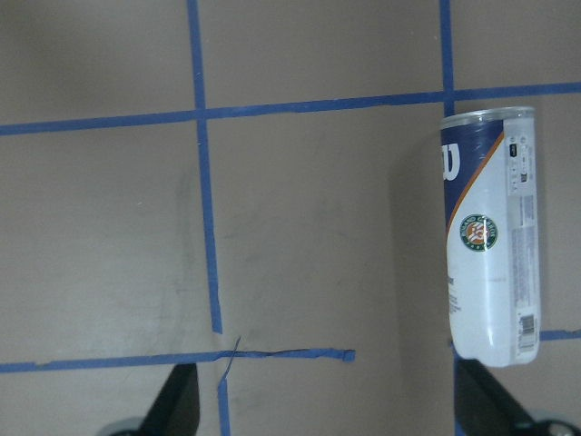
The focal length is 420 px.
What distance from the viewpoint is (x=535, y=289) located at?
362 millimetres

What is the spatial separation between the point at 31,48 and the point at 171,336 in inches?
12.31

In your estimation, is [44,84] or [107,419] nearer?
[44,84]

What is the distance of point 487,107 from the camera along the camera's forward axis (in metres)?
0.404

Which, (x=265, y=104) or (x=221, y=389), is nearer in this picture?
(x=265, y=104)

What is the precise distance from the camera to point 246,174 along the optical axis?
41.2 centimetres

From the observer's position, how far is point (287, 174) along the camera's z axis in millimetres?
412

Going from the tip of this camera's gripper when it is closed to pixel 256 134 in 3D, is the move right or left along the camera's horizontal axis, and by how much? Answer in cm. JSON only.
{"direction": "left", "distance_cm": 4.6}

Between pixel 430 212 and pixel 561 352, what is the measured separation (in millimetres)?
198

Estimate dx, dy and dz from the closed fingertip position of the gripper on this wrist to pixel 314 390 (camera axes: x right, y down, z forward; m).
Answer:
(0.011, 0.116, 0.270)

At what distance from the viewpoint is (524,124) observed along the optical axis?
0.340 meters

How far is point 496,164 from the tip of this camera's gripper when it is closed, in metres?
0.259

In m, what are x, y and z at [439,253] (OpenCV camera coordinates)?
(0.147, 0.034, 0.418)

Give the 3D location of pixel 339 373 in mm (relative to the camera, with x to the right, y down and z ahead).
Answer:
(49, 157, 428)

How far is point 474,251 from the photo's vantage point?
14.18 inches

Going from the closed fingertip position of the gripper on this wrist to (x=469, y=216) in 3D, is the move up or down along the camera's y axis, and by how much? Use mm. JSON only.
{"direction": "up", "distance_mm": 60}

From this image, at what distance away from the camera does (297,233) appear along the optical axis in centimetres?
41.7

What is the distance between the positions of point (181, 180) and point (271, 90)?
0.124 metres

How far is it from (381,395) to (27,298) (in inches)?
14.70

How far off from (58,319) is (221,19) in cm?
33.9

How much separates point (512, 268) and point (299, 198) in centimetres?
19.8

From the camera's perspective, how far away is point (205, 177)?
41.3 centimetres

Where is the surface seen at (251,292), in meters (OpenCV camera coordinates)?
(-0.040, 0.073, 0.422)

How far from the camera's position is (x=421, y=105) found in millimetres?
404

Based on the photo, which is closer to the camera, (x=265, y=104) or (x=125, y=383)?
(x=265, y=104)
